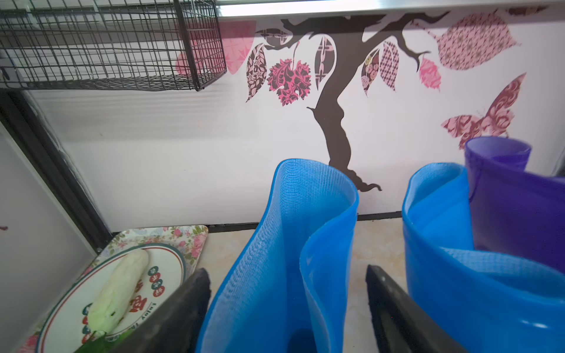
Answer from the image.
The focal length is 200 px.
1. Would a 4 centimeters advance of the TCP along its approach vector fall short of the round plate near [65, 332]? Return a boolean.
True
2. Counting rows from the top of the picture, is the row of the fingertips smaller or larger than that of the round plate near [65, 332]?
The row number is smaller for the fingertips.
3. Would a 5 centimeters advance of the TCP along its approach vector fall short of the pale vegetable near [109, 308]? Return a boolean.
True
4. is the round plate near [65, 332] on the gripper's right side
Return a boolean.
False
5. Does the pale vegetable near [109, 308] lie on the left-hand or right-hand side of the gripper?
Pretty sure it's left.
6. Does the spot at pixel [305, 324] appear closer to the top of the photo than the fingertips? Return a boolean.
False.
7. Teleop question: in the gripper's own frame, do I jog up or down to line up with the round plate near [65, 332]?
It's down in the gripper's frame.
